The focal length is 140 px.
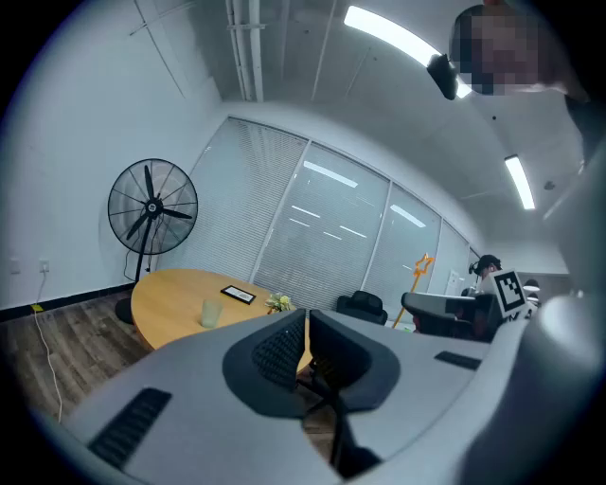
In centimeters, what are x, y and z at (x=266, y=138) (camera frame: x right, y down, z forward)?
(-43.4, -115.3, 138.9)

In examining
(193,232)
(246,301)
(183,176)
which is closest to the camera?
(246,301)

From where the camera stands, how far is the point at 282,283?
1315 millimetres

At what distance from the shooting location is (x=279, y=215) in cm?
135.6

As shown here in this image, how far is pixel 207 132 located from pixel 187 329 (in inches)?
76.20

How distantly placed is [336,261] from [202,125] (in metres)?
2.15

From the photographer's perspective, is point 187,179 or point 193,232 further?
point 193,232

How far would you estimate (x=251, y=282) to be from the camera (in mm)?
1263

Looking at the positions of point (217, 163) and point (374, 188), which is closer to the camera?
point (217, 163)

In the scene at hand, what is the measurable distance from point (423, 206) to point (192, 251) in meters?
2.87

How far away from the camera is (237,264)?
1271 mm

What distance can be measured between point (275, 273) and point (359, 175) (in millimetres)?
1411

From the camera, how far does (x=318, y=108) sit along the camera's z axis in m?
1.49

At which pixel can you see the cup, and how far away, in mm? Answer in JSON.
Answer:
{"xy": [210, 314], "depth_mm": 429}

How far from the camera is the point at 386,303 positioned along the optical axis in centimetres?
145.0

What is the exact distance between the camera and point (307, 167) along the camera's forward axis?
4.695ft

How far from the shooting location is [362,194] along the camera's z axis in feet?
4.91

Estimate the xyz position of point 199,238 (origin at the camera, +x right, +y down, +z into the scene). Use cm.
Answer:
(-104.4, -2.2, 122.6)
